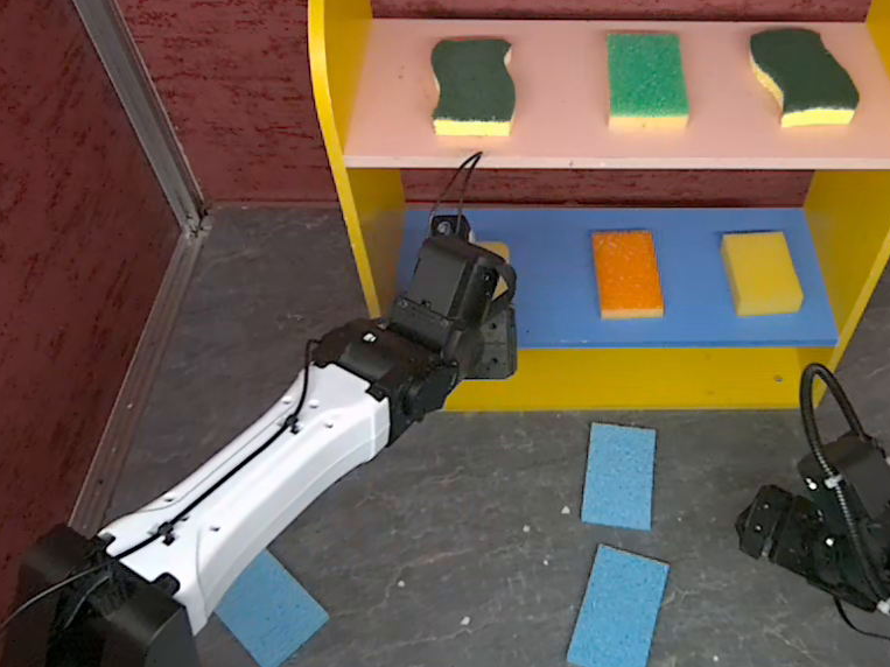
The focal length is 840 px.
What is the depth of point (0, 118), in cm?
85.8
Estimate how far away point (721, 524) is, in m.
0.937
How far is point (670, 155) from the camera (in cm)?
71.1
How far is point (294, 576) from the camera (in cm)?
88.9
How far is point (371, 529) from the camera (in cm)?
93.0
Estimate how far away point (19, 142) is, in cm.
88.9
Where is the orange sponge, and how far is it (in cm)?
(628, 267), 95.9 cm
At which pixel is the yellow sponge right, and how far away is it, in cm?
(765, 279), 94.1 cm
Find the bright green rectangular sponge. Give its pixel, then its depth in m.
(647, 90), 0.732 m
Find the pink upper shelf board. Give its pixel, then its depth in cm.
(560, 70), 77.7 cm
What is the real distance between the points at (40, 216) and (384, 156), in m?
0.481
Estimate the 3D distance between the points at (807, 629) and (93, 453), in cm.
86.0
